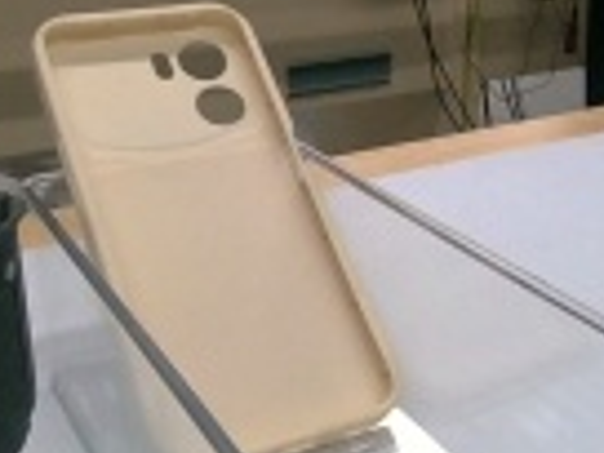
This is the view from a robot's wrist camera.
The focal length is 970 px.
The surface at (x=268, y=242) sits 32.7 centimetres from the camera.
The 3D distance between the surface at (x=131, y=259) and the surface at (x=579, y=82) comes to 180.5 centimetres.
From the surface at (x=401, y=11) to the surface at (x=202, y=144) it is 144.8 centimetres.
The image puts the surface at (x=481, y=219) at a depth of 47.2 centimetres.
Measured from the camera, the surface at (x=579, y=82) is 197.0 centimetres away.
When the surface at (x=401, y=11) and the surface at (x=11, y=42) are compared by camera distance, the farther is the surface at (x=401, y=11).
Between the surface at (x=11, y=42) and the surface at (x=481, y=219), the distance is 114.1 centimetres.
